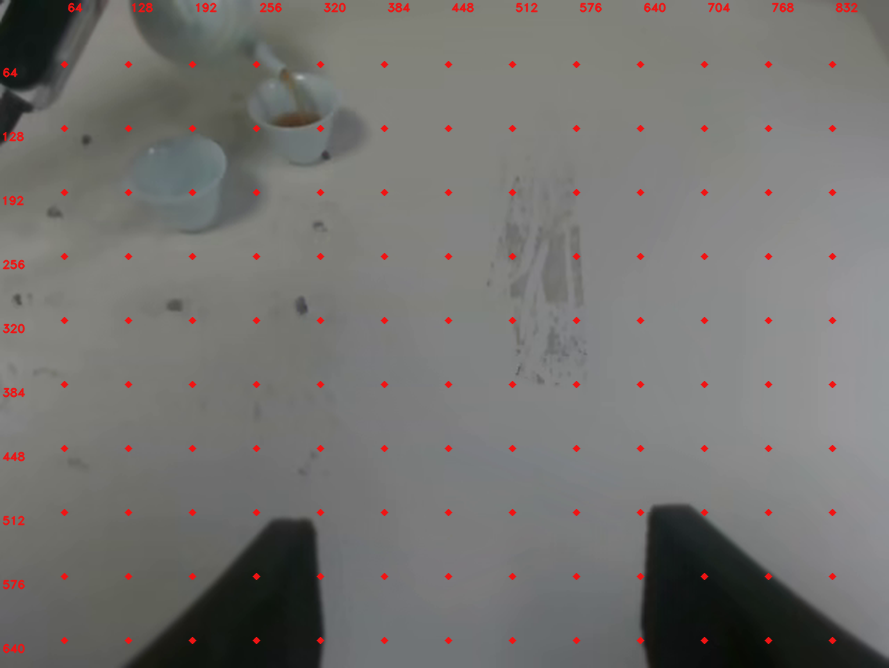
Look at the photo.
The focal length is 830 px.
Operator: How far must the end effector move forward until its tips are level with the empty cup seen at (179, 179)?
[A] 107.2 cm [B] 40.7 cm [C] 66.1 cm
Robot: B
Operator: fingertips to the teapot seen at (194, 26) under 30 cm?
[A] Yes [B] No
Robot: B
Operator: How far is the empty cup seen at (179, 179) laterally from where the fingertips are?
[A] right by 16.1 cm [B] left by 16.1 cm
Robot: B
